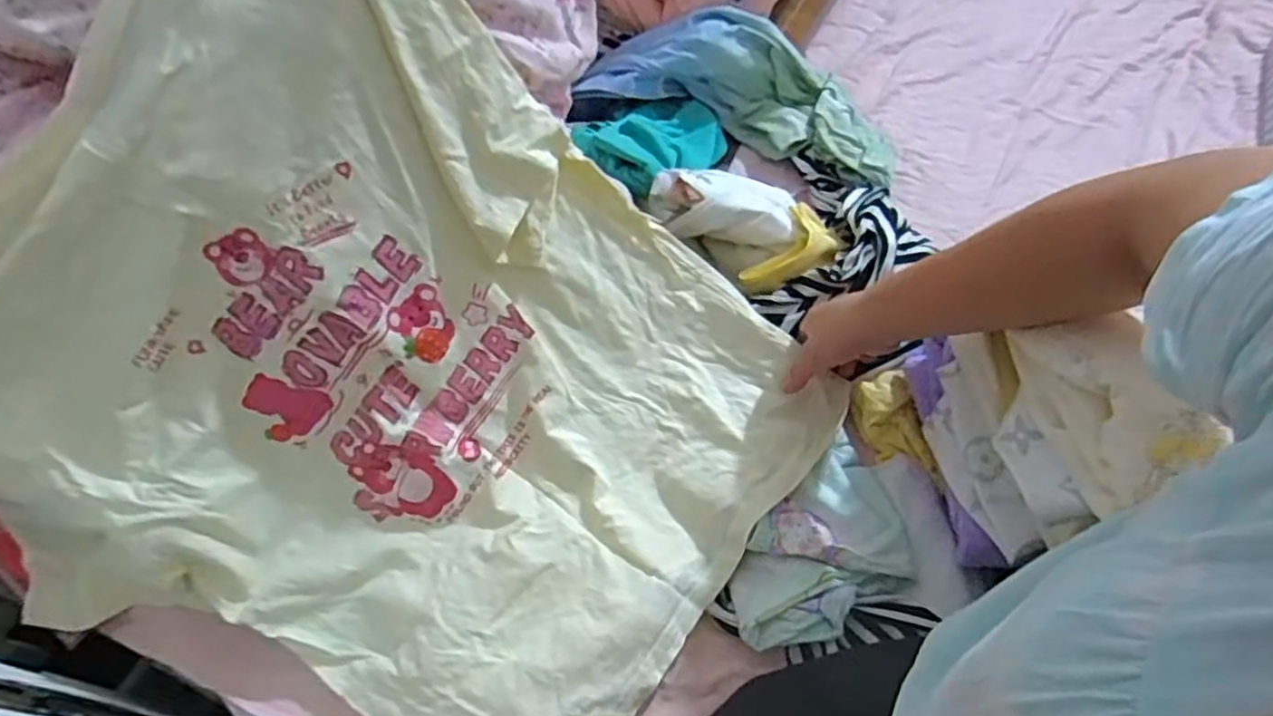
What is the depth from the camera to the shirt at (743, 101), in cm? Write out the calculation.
Edges: (575, 84), (896, 162)
Physical span parallel to the image plane ≈ 36.9 cm
Span in the image = √((896 - 575)² + (162 - 84)²) = 330 px
Focal length ≈ 720 px
Distance = focal length · physical span / span in the image = 720 · 36.9 / 330 = 80.5 cm
